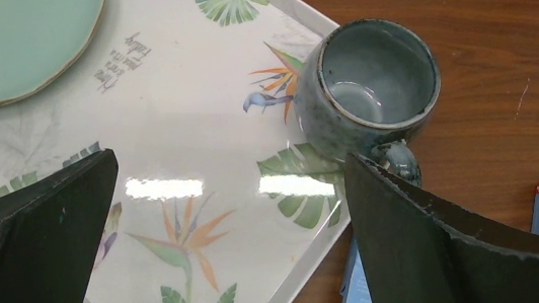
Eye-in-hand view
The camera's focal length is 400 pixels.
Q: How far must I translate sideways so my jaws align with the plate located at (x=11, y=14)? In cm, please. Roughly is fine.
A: Relative to the jaws, the side-to-side position of the plate located at (x=11, y=14) is 22 cm to the left.
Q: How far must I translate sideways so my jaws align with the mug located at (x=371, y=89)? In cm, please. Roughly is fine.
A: Relative to the jaws, the side-to-side position of the mug located at (x=371, y=89) is 11 cm to the right.
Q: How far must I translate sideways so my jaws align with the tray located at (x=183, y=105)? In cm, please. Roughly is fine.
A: Relative to the jaws, the side-to-side position of the tray located at (x=183, y=105) is 5 cm to the left.
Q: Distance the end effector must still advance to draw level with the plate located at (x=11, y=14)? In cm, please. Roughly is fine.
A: The approach depth from the fingertips to the plate located at (x=11, y=14) is about 23 cm.
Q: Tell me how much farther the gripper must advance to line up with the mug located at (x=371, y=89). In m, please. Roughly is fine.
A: For the fingertips to be even with the mug located at (x=371, y=89), the arm must advance 0.14 m.
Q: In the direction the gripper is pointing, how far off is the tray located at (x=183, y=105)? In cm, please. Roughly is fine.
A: In the gripper's forward direction, the gap from the tips to the tray located at (x=183, y=105) measures 14 cm.
